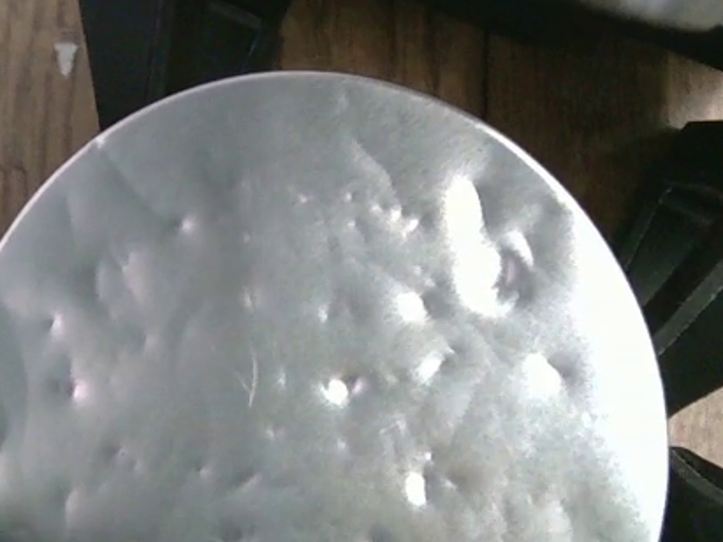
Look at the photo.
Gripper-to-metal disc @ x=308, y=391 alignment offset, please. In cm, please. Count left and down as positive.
(+0.1, -2.4)
